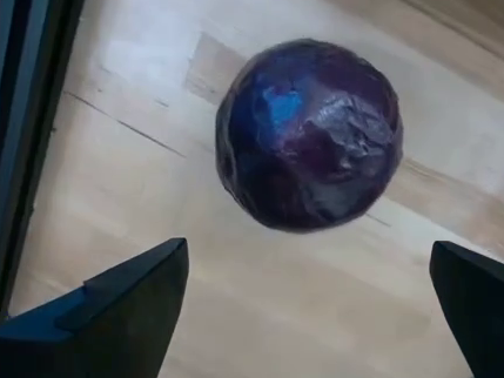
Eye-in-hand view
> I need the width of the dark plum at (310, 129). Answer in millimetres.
62 millimetres.
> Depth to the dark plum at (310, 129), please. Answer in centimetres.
11.4 centimetres.
